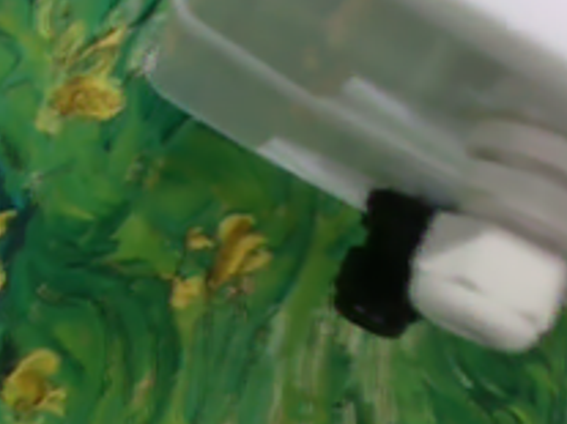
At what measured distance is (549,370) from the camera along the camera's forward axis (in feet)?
1.367

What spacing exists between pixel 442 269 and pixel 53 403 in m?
0.185

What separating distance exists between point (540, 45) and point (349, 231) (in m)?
0.198

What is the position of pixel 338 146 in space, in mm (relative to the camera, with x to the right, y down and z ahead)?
(14, -17, 335)

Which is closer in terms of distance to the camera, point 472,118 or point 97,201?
point 472,118

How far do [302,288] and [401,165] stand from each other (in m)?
0.099

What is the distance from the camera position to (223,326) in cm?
39.6

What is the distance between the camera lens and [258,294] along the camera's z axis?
400 mm

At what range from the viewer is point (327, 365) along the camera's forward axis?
1.319 ft

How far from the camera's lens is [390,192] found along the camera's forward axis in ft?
1.080

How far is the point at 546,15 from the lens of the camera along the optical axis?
21.2 cm

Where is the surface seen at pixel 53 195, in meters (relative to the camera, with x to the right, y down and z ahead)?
(-0.073, -0.006, 0.389)

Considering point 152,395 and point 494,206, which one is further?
point 152,395

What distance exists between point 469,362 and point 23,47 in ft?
0.580

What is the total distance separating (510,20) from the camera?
0.212 metres

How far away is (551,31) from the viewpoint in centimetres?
21.2

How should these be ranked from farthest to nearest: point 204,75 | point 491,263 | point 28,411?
point 28,411 > point 204,75 > point 491,263

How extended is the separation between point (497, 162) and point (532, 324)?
0.032m

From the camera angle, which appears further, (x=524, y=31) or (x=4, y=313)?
(x=4, y=313)

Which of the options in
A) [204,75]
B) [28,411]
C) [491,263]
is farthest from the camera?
[28,411]

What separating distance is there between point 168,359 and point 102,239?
0.044m

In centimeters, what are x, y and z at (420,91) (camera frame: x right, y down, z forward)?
(2.7, -2.4, 25.5)

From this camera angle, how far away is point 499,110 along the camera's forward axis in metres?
0.242
